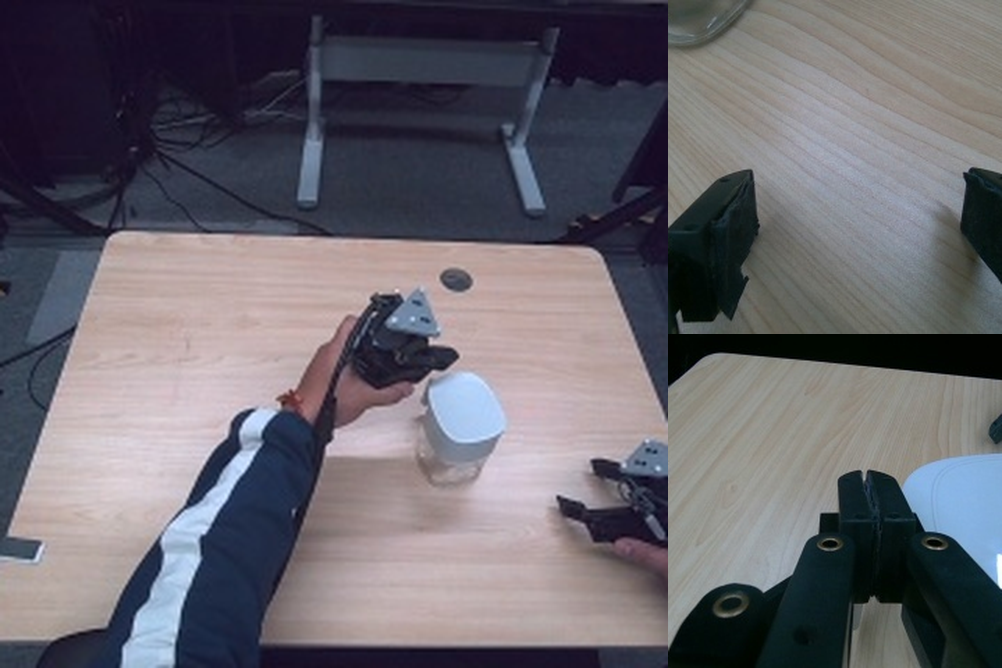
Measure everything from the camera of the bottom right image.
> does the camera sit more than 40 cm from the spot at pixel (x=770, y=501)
no
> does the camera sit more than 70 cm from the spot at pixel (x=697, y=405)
no
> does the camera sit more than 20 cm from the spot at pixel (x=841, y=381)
yes
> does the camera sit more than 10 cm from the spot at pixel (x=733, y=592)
no
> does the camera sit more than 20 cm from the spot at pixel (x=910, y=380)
yes
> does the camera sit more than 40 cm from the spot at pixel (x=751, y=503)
no
